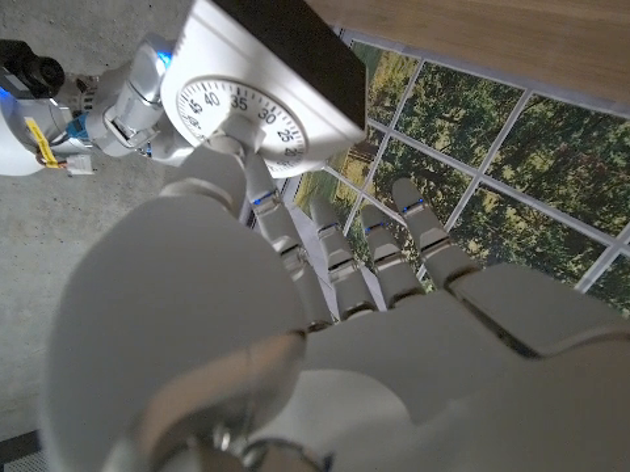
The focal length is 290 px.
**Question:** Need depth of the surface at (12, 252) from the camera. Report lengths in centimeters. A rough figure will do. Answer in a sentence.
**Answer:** The surface at (12, 252) is at a depth of 81 cm.

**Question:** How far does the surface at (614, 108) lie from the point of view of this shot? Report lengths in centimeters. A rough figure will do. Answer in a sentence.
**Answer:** The surface at (614, 108) appears at a camera distance of 37 cm.

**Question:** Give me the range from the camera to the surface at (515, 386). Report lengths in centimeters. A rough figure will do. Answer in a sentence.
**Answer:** The camera is separated from the surface at (515, 386) by 5 cm.

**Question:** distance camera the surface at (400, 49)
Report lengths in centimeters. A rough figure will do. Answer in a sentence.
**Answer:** The surface at (400, 49) is at a depth of 59 cm.

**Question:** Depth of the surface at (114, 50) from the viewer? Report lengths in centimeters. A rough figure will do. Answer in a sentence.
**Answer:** In camera coordinates, the surface at (114, 50) has a depth of 77 cm.

